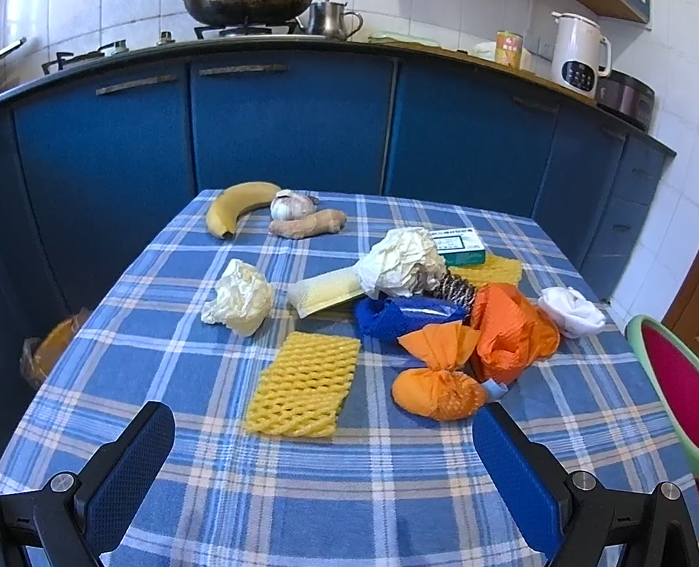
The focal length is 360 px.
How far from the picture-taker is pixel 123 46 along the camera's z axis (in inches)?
19.16

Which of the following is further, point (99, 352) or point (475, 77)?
point (475, 77)

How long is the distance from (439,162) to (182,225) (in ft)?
1.817

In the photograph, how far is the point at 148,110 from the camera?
0.506 meters

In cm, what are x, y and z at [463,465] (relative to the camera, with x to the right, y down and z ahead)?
(7.3, 11.3, 19.4)

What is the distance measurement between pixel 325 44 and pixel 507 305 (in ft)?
1.817

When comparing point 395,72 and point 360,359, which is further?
point 395,72

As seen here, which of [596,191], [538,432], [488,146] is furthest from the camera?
[596,191]

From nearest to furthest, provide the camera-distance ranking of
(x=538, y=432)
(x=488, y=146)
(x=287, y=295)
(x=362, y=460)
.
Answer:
1. (x=362, y=460)
2. (x=538, y=432)
3. (x=287, y=295)
4. (x=488, y=146)

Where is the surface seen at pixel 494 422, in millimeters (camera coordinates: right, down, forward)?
(44, 41, 95)

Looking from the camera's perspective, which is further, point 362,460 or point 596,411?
point 596,411

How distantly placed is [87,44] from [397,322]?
4.027 ft

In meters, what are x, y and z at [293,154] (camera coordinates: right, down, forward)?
(-0.104, -0.248, 0.643)

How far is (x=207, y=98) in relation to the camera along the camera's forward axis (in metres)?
0.532

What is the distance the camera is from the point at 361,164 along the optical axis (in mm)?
695

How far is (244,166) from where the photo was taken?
629mm

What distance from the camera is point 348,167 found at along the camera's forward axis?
0.690 m

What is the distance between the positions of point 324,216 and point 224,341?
20.7cm

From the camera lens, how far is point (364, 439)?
0.206 metres

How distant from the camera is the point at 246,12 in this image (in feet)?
1.949

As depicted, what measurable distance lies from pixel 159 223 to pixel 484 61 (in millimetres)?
756

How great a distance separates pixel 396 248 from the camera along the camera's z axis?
26.2cm

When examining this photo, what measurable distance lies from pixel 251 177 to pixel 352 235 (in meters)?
0.327
